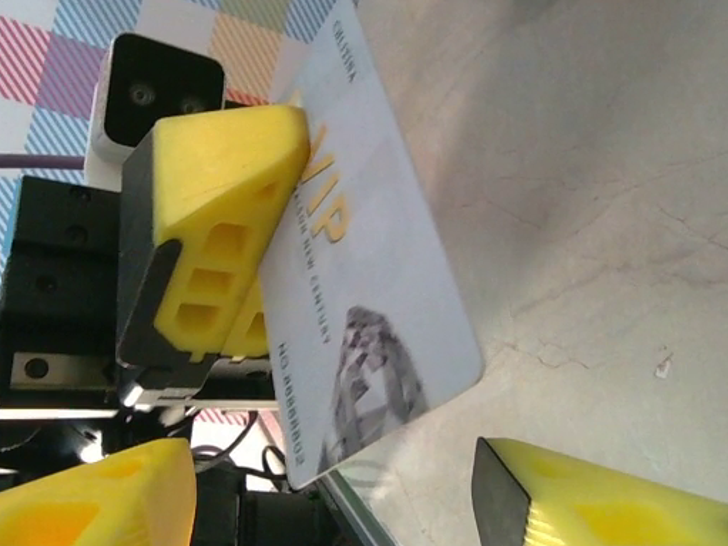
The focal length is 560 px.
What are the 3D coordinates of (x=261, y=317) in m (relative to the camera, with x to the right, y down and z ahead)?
(-0.026, 0.011, 0.142)

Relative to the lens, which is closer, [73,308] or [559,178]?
[73,308]

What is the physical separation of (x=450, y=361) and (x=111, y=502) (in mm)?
48

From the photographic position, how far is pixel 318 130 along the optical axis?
0.116 meters

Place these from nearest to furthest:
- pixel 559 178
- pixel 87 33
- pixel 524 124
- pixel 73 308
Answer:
pixel 73 308
pixel 559 178
pixel 524 124
pixel 87 33

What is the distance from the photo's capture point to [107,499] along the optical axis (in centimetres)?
6.9

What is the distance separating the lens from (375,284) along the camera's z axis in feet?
0.311

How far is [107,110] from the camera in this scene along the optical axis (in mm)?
177

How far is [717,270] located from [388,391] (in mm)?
185

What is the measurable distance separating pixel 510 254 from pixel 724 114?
5.03 inches

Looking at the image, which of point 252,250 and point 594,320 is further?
point 594,320

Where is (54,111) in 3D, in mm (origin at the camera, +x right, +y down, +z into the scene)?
(-359, -187, 618)

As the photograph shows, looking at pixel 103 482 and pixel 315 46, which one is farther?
pixel 315 46

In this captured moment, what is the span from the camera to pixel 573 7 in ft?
1.054

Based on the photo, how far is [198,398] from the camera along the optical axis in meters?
0.157

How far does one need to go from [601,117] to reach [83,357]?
10.22 inches

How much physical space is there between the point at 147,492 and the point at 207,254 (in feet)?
0.198

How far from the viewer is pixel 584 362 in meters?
0.266

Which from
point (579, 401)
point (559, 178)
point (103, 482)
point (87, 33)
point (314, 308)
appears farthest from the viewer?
point (87, 33)

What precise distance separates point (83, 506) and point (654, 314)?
0.230 m

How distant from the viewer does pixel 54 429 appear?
8.43 inches

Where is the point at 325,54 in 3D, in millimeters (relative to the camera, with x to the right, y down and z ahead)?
(-8, -46, 117)

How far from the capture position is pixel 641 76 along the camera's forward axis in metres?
0.269
